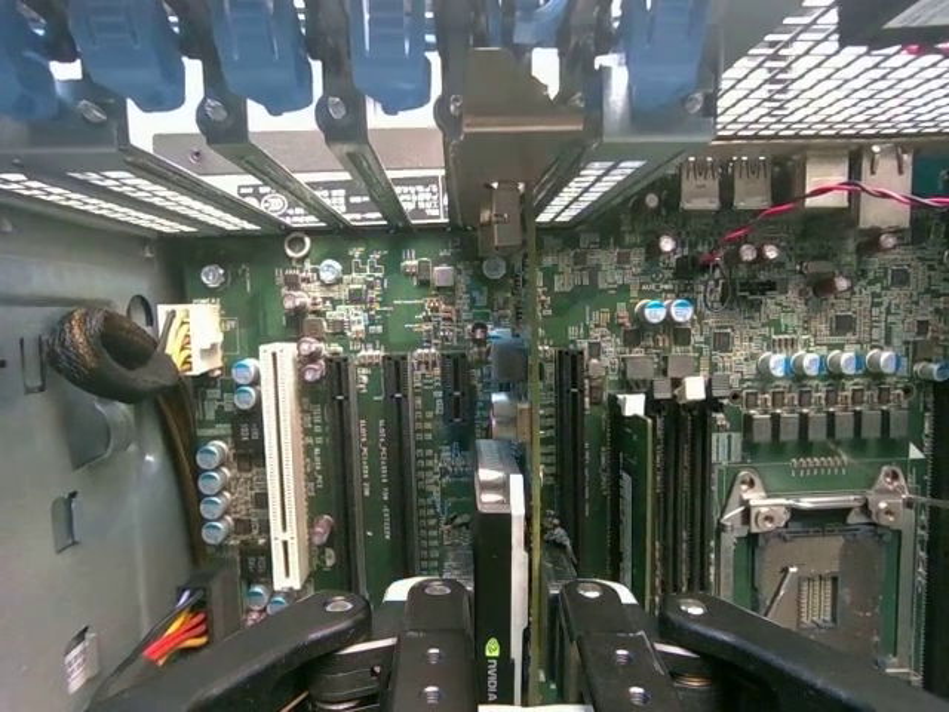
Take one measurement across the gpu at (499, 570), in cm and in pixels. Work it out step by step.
Physical size ≈ 1.3 cm
Endpoints: (474, 571), (529, 570)
Apparent size = sqrt((529 - 474)^2 + (571 - 570)^2) = 55 px
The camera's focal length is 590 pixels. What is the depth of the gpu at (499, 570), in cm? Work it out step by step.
Depth = focal length * physical size / apparent size = 590 * 1.3 / 55 = 13.9 cm
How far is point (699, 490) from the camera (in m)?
0.215
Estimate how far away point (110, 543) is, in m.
0.172
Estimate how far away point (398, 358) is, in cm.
20.9
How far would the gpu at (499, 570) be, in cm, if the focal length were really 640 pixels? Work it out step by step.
Depth = focal length * physical size / apparent size = 640 * 1.3 / 55 = 15.1 cm
